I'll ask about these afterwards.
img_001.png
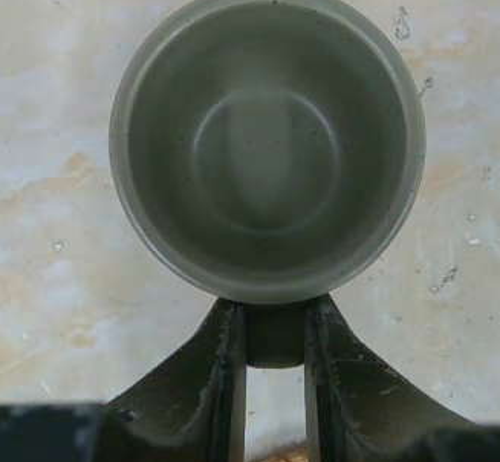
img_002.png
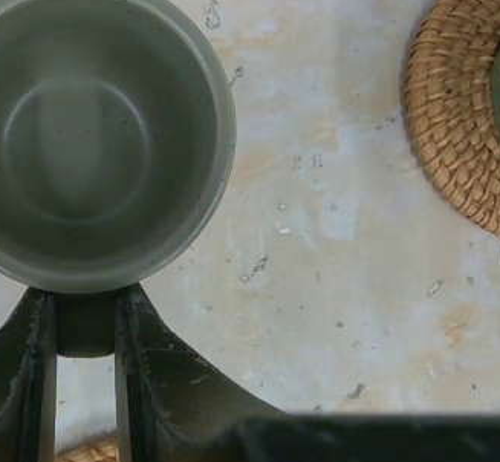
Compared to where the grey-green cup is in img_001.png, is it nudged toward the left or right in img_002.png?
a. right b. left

b

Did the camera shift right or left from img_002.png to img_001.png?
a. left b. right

a

